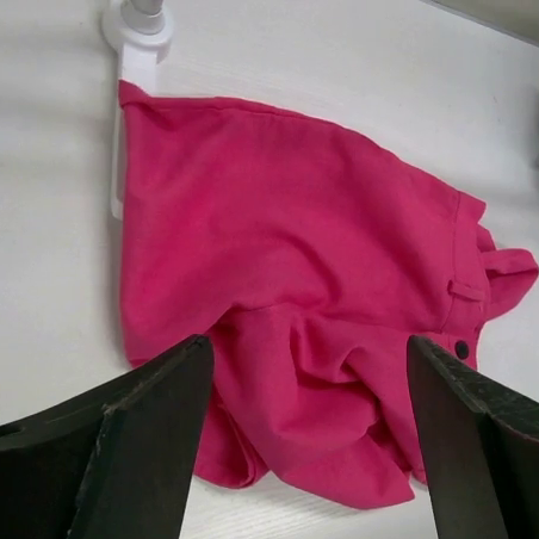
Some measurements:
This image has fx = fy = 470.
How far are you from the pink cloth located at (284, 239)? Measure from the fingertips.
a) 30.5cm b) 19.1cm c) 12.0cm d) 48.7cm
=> a
